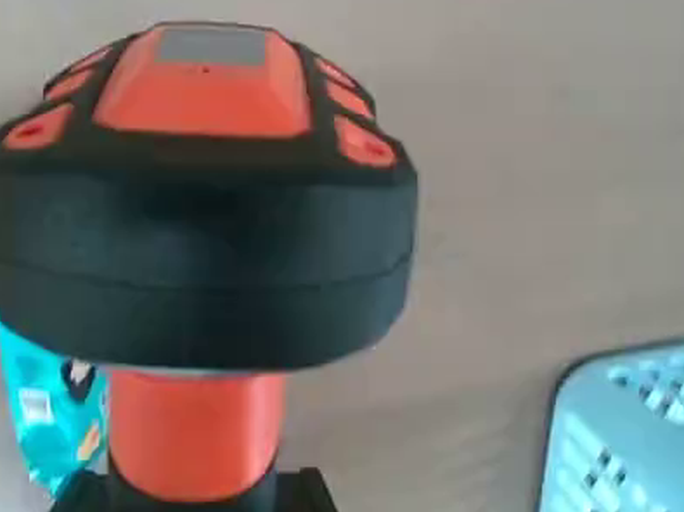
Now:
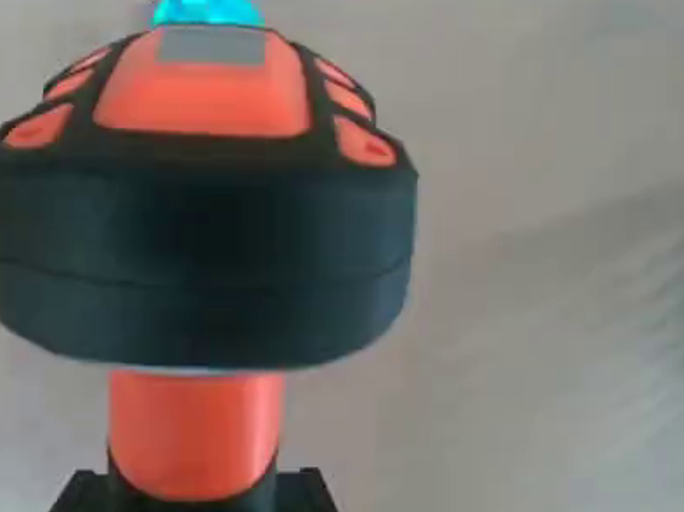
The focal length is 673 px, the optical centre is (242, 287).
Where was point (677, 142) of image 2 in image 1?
[487, 354]
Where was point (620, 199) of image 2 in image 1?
[432, 395]
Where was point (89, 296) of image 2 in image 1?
on the gripper
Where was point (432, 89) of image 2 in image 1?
hidden
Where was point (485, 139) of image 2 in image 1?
hidden
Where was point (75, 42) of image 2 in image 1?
out of view
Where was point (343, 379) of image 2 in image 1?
out of view
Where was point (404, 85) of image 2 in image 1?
hidden
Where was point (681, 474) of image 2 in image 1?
out of view
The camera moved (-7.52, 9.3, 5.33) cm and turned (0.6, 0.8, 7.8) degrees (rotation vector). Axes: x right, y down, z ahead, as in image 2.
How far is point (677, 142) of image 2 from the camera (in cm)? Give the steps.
Match in image 1: (487, 354)
Lens distortion: small
Corrected for the turn = (487, 354) rotated by (-0.6, -0.8, -7.8) degrees = (484, 328)
Shift in x = 484 - 677 = -193 px
Pixels from centre = 484 - 242 = 242 px
Depth = (focal length × move right - pixels from centre × move ahead) / shift = (673 × (-7.52) - 242 × 5.33) / (-193) = (-5060.96 - 1289.86) / (-193) = -6350.82 / (-193) = 32.9 cm
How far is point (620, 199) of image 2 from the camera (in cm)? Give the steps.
Match in image 1: (432, 395)
Lens distortion: small
Corrected for the turn = (432, 395) rotated by (-0.6, -0.8, -7.8) degrees = (436, 376)
Shift in x = 436 - 620 = -184 px
Pixels from centre = 436 - 242 = 194 px
Depth = (focal length × move right - pixels from centre × move ahead) / shift = (673 × (-7.52) - 194 × 5.33) / (-184) = (-5060.96 - 1034.02) / (-184) = -6094.98 / (-184) = 33.1 cm
